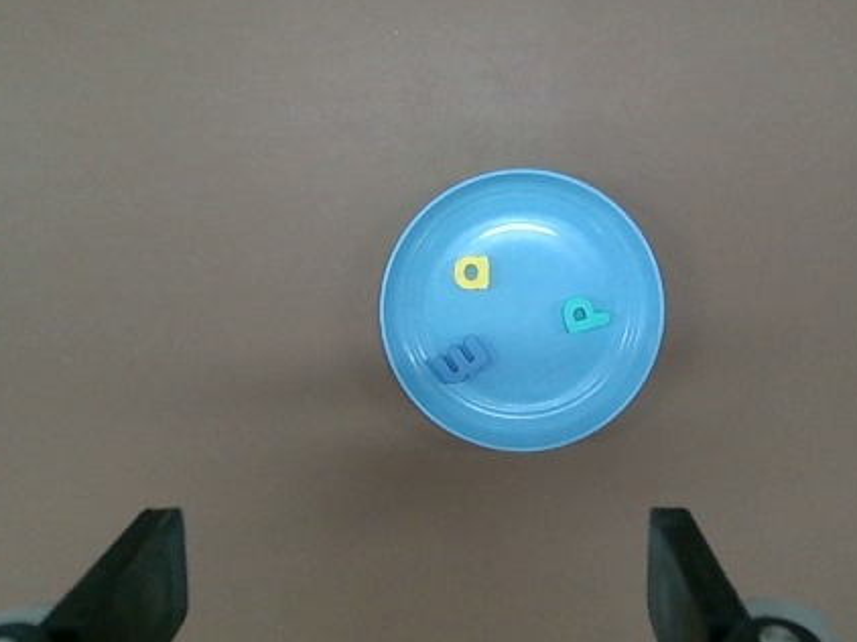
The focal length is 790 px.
How much do the fingers need to go left or right to get in line with the blue plate at (524,301)? Reply in plain English.
=> Taken left-right from the claw, the blue plate at (524,301) is located 1.9 in right.
Measured only along the gripper's pointing direction, how far away from the fingertips is the blue plate at (524,301)? Reply in plain English.
=> For the fingertips to be even with the blue plate at (524,301), the arm must advance 15.8 in.
